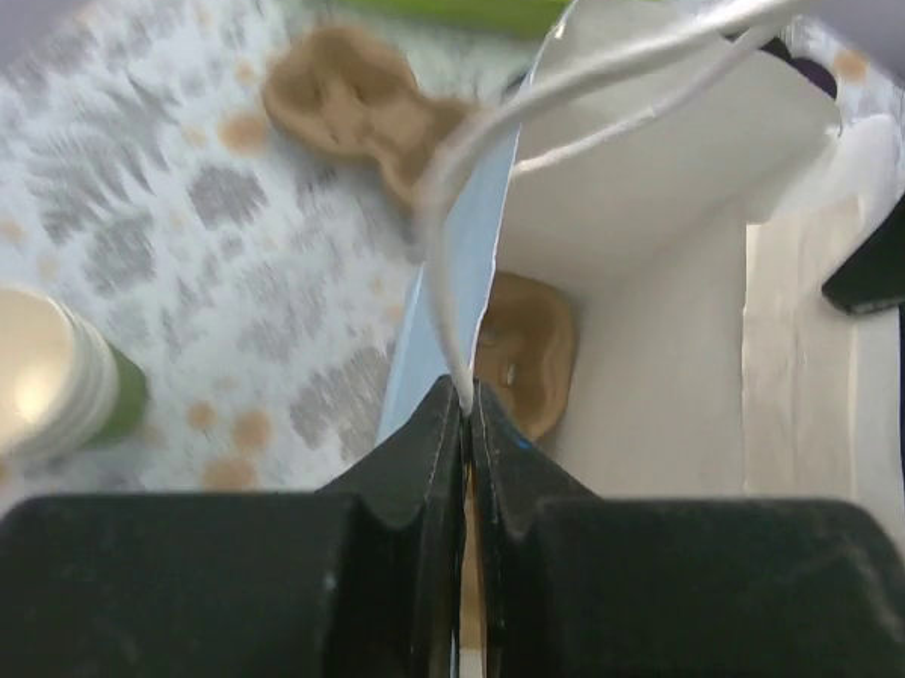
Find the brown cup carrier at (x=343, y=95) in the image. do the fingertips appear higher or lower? lower
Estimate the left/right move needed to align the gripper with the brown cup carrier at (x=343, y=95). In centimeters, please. left: 11.0 cm
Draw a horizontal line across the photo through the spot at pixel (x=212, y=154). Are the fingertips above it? no
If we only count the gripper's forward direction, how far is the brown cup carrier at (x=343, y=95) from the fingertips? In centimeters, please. 38.5 cm
